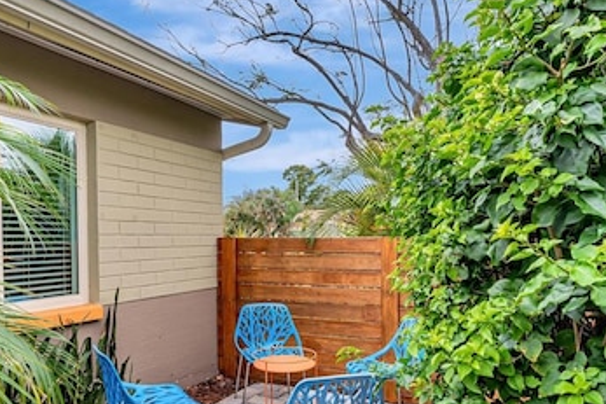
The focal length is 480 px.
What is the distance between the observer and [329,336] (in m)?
4.57

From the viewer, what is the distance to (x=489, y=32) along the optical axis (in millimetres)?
1422

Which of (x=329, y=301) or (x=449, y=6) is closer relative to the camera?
(x=329, y=301)

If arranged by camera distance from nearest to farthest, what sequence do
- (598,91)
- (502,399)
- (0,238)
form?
(598,91) < (502,399) < (0,238)

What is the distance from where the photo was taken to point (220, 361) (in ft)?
16.5

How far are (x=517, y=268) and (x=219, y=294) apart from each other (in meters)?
4.20

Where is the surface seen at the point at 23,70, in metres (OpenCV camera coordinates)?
(-1.85, -0.86, 3.22)

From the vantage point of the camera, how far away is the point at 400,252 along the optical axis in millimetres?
2088

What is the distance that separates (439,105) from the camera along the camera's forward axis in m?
1.99

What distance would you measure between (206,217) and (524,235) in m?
4.23

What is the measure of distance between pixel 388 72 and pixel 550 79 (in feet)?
26.7

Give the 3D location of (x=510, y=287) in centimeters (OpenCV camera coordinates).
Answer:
(52, 22, 120)

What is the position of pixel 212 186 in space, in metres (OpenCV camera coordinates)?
(-0.97, -0.15, 5.11)

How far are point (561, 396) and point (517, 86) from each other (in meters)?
0.71

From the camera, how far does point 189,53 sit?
9167 millimetres

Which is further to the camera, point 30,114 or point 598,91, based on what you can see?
point 30,114

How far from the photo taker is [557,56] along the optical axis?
3.94ft

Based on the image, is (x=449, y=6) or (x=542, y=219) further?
(x=449, y=6)

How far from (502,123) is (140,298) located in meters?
3.57

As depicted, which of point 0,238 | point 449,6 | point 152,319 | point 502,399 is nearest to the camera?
point 502,399

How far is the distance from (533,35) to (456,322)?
30.4 inches

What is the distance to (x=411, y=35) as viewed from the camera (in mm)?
8569

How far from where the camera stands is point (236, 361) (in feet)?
16.2
